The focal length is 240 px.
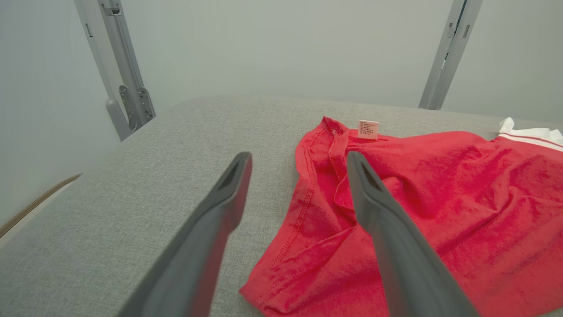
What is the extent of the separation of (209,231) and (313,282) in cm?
12.7

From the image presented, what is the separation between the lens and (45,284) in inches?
7.68

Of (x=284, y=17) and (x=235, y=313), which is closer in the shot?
(x=235, y=313)

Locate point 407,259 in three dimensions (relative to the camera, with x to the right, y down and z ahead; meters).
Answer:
(0.034, 0.028, 0.064)

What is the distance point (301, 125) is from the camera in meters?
0.38

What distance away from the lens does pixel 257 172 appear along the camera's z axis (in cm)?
28.7

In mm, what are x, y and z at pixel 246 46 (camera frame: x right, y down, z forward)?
(-109, -348, 726)

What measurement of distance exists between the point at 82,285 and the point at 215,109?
0.32 meters

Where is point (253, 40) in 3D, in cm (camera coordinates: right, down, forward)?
(-8.5, -36.2, 71.3)

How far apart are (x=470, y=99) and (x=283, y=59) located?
617mm

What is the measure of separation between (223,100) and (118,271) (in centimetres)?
35.5

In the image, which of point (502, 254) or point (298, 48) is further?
point (298, 48)

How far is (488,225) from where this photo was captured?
0.677 ft

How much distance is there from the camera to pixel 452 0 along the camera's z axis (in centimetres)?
57.8

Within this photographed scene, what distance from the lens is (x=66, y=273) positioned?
7.91 inches

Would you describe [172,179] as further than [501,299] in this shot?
Yes

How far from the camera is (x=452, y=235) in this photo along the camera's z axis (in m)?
0.20

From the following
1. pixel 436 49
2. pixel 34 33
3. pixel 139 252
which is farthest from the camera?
pixel 436 49

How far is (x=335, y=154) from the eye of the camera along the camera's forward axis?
0.25 meters

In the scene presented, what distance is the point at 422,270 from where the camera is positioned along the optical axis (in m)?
0.06

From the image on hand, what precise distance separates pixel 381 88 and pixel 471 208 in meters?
0.61

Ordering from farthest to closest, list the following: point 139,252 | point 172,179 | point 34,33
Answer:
1. point 34,33
2. point 172,179
3. point 139,252

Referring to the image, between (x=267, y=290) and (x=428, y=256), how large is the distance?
0.436 ft
